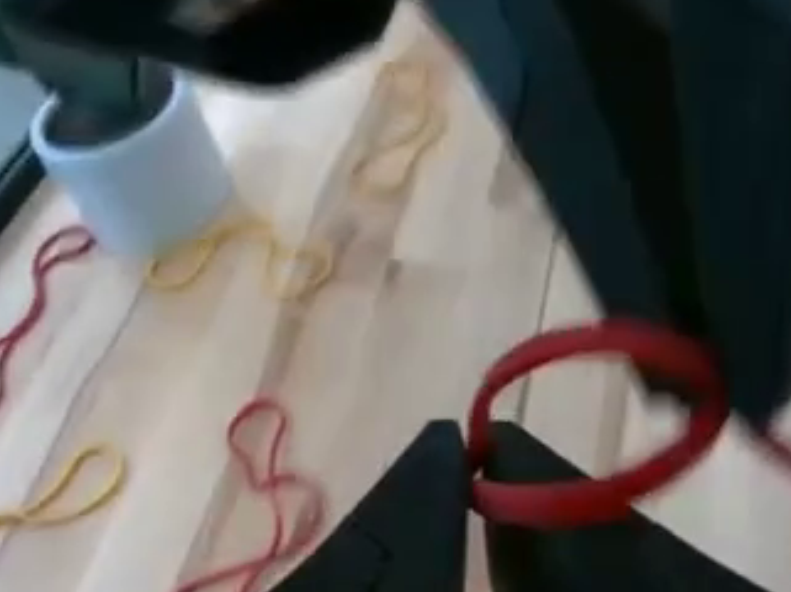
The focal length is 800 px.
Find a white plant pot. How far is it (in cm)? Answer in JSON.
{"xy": [144, 183], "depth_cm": 44.5}
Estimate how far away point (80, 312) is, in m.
0.46
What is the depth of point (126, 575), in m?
0.34
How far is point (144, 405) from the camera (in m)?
0.40
